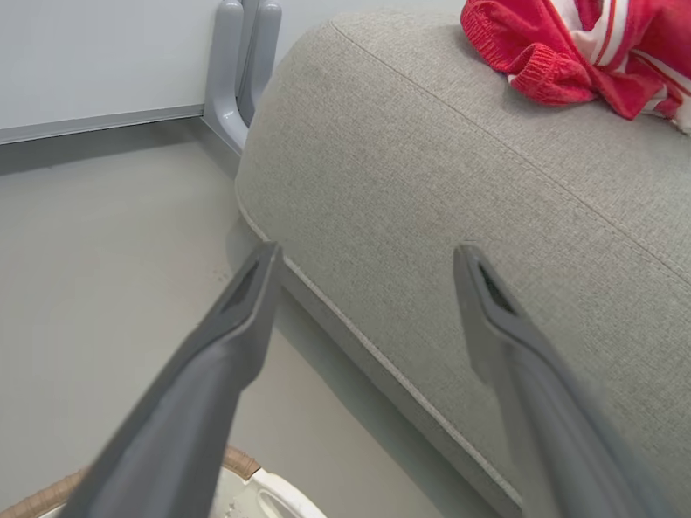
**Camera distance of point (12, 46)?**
approx. 16.5 inches

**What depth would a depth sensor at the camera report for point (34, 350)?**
approx. 15.9 inches

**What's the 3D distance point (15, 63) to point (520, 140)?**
approx. 19.8 inches

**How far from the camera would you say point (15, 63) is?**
approx. 16.9 inches

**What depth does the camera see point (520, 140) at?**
approx. 11.4 inches

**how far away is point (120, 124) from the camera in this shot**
approx. 22.3 inches

